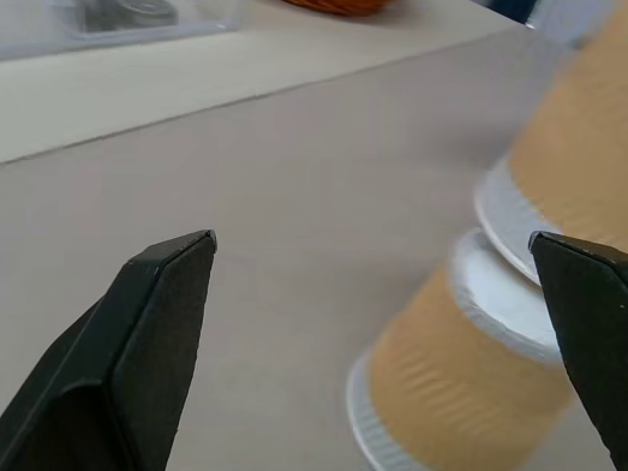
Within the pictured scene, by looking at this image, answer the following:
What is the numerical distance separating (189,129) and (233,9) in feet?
0.596

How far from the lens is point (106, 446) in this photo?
64 millimetres

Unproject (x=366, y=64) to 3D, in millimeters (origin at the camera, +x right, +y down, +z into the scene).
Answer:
(51, -164, 446)

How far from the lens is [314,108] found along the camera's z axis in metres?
0.360

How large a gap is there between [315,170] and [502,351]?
0.190m

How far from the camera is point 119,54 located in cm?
36.6

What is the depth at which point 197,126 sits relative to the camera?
311 mm

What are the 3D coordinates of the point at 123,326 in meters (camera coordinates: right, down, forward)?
(-0.026, 0.012, 0.066)

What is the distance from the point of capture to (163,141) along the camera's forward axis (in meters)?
0.291

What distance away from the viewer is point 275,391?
0.186 m

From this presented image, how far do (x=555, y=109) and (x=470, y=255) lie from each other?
4.9cm

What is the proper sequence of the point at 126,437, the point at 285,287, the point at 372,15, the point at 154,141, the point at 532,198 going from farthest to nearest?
the point at 372,15 → the point at 154,141 → the point at 285,287 → the point at 532,198 → the point at 126,437

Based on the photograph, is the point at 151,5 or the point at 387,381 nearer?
the point at 387,381

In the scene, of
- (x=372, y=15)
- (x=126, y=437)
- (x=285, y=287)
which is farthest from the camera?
(x=372, y=15)

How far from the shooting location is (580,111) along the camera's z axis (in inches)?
4.74

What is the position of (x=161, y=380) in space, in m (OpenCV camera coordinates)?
(-0.023, 0.022, 0.073)

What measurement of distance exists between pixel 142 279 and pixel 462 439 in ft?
0.407

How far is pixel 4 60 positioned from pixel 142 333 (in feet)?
1.134

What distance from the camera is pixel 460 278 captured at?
0.443 feet

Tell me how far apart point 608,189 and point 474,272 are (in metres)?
0.042

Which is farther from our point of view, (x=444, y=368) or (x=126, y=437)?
(x=444, y=368)

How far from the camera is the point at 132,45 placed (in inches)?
15.03
